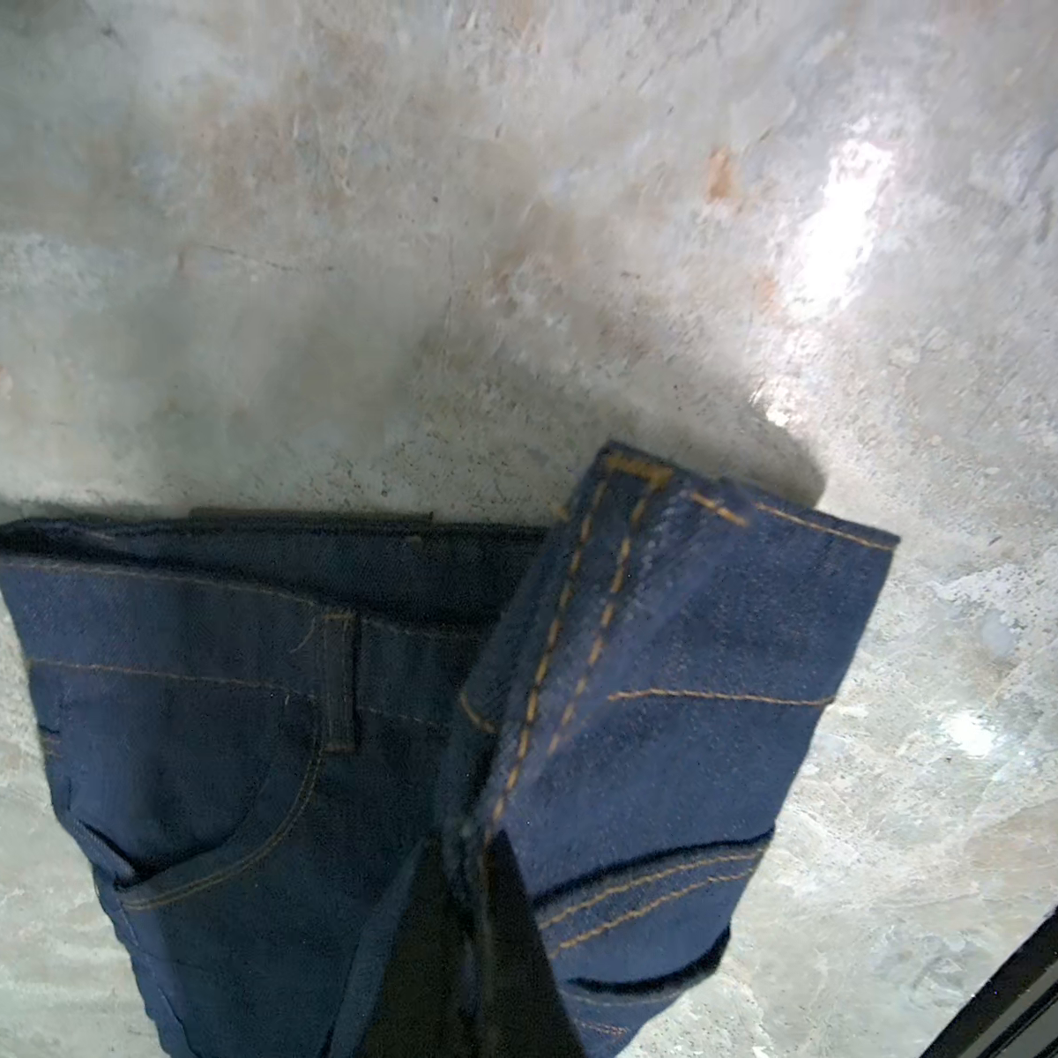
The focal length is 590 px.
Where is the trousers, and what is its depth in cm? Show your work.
Position in the image: (319, 696)
Opposite edges: (60, 821), (814, 725)
Size in pixels = sqrt((814 - 60)^2 + (821 - 725)^2) = 760 px
Real size ≈ 25.7 cm
Distance from the camera = focal length * real size / size in pixels = 590 * 25.7 / 760 = 20.0 cm
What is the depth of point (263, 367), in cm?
14.5
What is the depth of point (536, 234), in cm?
13.0
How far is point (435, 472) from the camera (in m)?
0.157
